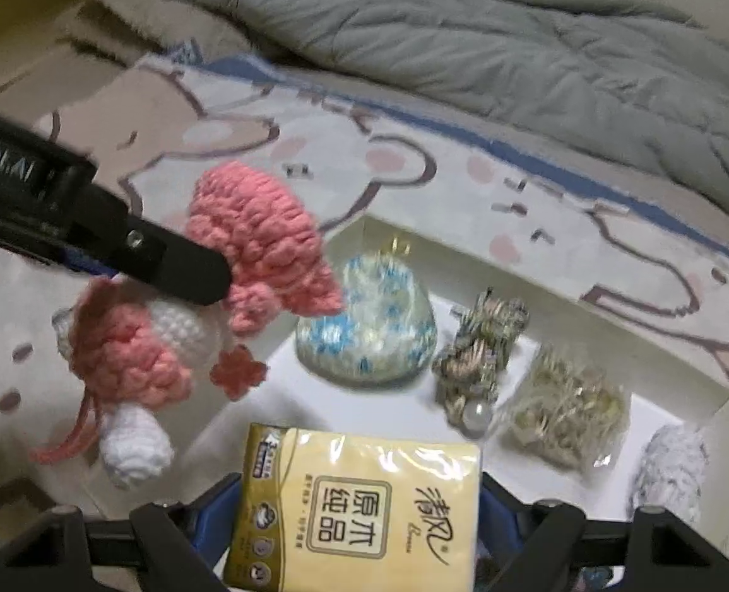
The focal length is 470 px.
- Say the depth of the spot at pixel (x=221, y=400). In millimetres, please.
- Depth: 266 millimetres.
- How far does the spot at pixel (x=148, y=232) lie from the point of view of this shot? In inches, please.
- I'd estimate 4.2 inches.
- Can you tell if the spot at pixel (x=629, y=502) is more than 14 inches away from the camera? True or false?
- False.
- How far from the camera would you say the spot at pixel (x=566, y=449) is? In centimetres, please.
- I'd say 25.1 centimetres.
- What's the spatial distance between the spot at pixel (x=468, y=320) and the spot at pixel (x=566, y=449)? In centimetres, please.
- Straight line: 10.3 centimetres.
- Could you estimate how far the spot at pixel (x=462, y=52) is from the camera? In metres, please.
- Roughly 0.656 metres.
